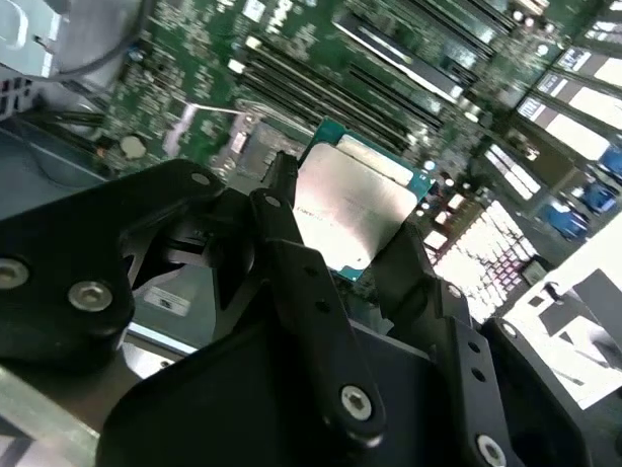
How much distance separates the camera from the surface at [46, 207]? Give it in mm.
about 77 mm
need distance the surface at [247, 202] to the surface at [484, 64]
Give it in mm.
about 267 mm
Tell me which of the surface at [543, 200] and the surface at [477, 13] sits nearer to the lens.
the surface at [543, 200]
